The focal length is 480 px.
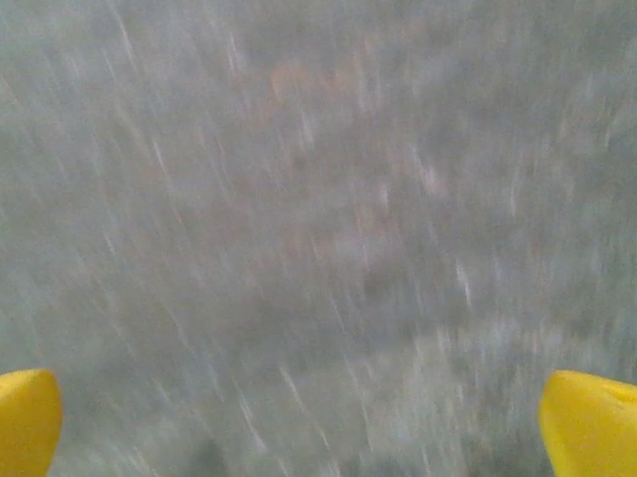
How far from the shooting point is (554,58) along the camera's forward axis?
19.7 cm

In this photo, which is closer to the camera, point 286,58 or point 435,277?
point 435,277

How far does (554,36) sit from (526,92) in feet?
0.121

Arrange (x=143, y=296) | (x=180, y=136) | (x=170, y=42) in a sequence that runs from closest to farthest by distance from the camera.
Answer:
(x=143, y=296) < (x=180, y=136) < (x=170, y=42)

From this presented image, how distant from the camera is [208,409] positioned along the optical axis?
0.142 meters

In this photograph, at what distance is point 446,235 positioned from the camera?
6.41 inches

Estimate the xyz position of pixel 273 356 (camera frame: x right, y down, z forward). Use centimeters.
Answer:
(-1.4, 3.6, 14.8)

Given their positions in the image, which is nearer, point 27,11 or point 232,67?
point 232,67

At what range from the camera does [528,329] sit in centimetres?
14.6

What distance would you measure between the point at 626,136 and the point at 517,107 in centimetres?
3.9

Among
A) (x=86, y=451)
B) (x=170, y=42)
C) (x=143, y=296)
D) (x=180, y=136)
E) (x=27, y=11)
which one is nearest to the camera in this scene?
(x=86, y=451)

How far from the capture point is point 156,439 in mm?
139

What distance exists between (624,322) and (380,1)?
0.170m

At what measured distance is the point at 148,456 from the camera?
0.137 metres

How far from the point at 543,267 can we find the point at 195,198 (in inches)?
4.82

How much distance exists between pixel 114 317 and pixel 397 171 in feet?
0.365

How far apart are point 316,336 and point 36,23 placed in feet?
0.746

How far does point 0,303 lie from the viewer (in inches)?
6.45

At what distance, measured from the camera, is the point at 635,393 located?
0.083 m

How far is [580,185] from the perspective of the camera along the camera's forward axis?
0.168 m

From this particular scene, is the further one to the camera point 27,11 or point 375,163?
point 27,11

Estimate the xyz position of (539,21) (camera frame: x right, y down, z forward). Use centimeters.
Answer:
(9.7, -9.6, 20.9)

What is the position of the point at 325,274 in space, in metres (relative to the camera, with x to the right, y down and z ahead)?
(0.002, 0.012, 0.160)
